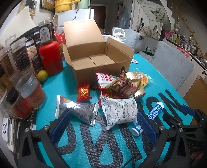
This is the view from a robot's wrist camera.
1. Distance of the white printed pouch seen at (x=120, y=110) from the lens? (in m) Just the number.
0.185
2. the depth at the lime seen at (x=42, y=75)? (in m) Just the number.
0.272
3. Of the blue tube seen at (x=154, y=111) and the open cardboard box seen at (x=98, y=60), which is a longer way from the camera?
open cardboard box
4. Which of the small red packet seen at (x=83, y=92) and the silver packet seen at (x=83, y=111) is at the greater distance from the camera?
small red packet
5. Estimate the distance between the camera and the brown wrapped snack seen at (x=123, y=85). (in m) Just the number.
0.207
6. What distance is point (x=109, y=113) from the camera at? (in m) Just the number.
0.192
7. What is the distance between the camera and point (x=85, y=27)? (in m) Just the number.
0.386
